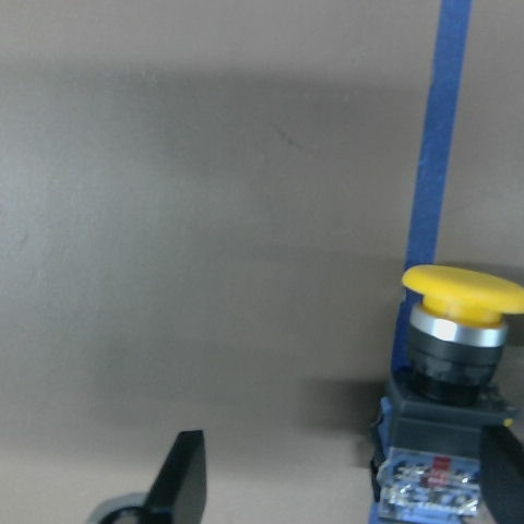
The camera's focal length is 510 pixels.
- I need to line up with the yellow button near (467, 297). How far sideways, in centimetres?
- 4 cm right, roughly.
